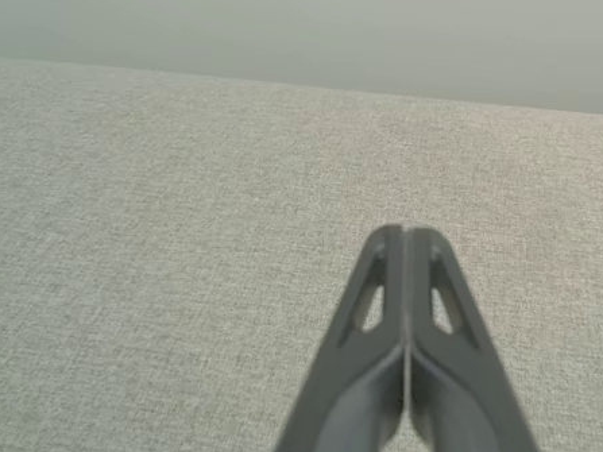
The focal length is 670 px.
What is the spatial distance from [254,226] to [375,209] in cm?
6.3

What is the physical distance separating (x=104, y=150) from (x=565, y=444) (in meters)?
0.289

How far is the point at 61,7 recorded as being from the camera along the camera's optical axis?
749 millimetres

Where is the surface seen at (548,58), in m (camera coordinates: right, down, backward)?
(0.235, -0.159, -0.600)

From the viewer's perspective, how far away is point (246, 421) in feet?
0.832

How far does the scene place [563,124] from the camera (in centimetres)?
42.6

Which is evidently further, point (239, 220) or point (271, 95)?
point (271, 95)

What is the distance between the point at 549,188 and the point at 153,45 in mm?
518

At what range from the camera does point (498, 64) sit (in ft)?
2.034

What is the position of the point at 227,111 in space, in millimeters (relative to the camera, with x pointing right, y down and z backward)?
(-47, -75, -438)

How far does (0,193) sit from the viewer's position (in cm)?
36.4

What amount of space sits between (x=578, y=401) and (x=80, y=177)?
0.274 m

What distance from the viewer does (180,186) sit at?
1.191ft

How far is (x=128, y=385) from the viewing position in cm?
26.9

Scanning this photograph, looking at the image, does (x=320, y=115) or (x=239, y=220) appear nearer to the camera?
(x=239, y=220)

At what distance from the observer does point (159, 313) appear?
29.4 centimetres

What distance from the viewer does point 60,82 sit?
47.7 centimetres

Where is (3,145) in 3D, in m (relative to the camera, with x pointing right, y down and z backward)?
(-0.171, -0.047, -0.401)

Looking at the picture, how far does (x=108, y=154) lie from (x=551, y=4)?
40.9 cm

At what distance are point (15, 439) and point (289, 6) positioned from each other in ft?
1.661
